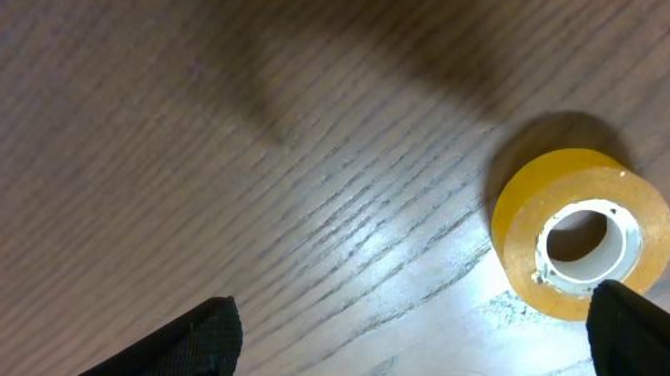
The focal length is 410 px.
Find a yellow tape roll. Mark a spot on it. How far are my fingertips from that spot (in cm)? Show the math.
Where the fingertips would meet: at (396, 328), depth ≈ 9.5 cm
Yellow tape roll: at (572, 181), depth ≈ 12.1 cm
Ahead = object depth - fingertip depth = 12.1 - 9.5 = 2.6 cm
Right of the fingertips ≈ 5.2 cm
Down from the fingertips ≈ -3.4 cm
Straight-line distance = sqrt(ahead^2 + right^2 + down^2) = sqrt(2.6^2 + 5.2^2 + (-3.4)^2) = 6.7 cm
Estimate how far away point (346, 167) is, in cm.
13.8
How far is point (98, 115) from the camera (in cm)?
13.1
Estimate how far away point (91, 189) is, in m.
0.14
